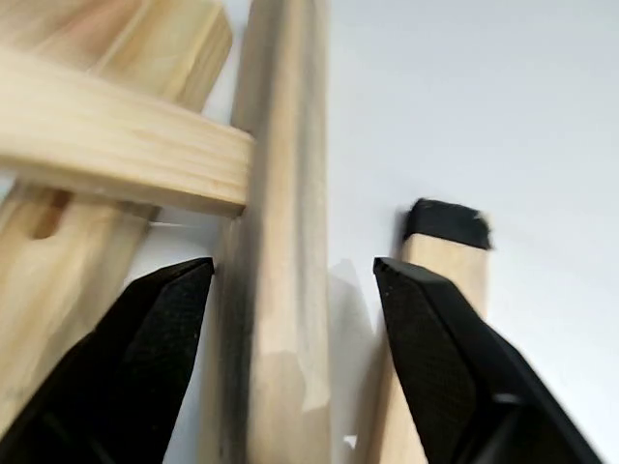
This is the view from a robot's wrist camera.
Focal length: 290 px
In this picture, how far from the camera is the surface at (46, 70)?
approximately 0.080m
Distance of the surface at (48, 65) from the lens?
approximately 0.081m
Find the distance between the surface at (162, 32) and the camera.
approximately 0.137m
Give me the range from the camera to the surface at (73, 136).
approximately 0.082m
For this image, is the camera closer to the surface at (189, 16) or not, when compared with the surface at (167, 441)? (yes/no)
no
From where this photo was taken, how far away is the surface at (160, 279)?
approximately 0.074m
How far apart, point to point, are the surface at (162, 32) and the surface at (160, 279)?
approximately 0.130m
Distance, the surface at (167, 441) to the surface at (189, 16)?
approximately 0.179m
